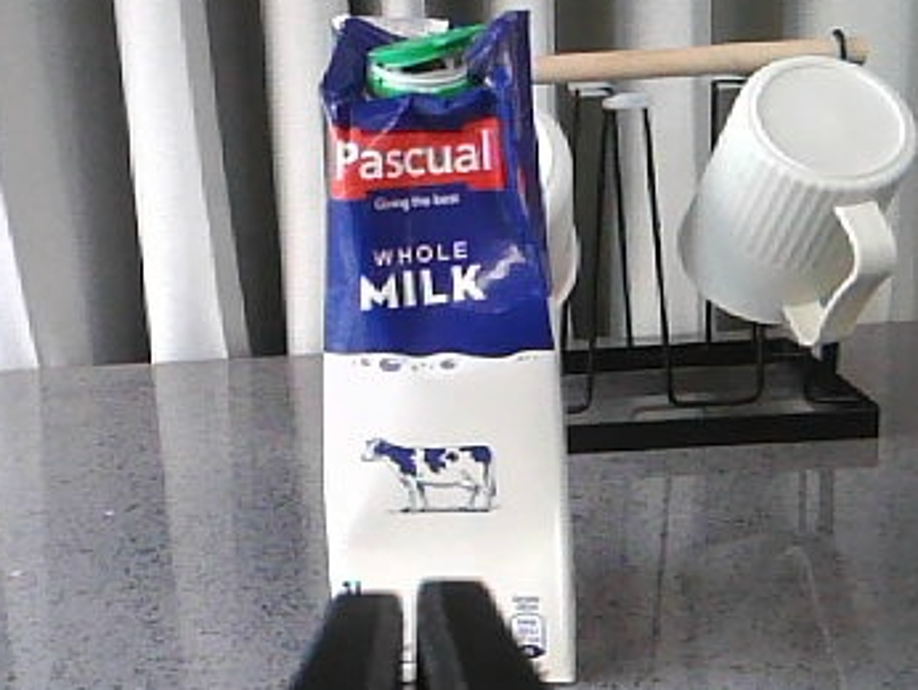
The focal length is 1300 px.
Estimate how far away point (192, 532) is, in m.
0.540
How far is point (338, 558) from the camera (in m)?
0.391
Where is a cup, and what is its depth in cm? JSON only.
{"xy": [789, 245], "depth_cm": 56.1}
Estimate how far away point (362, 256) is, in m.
0.363
